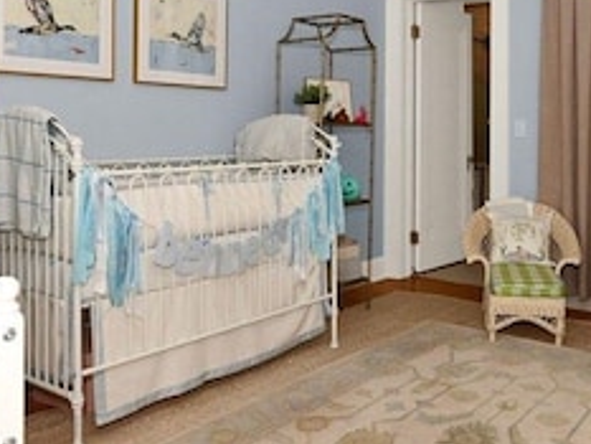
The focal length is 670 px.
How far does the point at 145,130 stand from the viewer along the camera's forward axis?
3.62 metres

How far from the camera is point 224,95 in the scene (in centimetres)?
398

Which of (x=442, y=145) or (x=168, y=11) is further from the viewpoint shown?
(x=442, y=145)

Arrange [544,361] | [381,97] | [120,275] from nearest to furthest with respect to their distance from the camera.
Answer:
[120,275] < [544,361] < [381,97]

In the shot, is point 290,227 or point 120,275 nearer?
point 120,275

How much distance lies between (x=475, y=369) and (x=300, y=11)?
249cm

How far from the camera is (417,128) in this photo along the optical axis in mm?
4917

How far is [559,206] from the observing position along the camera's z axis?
399 cm

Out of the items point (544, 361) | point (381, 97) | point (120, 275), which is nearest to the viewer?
point (120, 275)

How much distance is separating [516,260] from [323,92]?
61.9 inches

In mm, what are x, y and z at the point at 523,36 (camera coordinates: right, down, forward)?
(1530, -1235, 4135)

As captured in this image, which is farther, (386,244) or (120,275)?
(386,244)

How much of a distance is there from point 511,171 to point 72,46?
273 centimetres

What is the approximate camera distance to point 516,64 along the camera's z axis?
13.8ft

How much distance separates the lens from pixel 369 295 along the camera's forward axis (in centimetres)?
477

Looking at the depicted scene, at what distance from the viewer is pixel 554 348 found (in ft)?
11.4

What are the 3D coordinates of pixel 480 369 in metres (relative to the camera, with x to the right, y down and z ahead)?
(0.92, 0.70, 3.25)

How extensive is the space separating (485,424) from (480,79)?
4.09 m

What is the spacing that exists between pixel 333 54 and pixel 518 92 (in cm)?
132

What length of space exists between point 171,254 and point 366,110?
2254 millimetres

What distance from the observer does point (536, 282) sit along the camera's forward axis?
351cm

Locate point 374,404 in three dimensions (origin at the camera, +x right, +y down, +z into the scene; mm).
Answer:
(364, 751, 2926)

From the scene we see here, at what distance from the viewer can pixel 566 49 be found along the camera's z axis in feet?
12.5
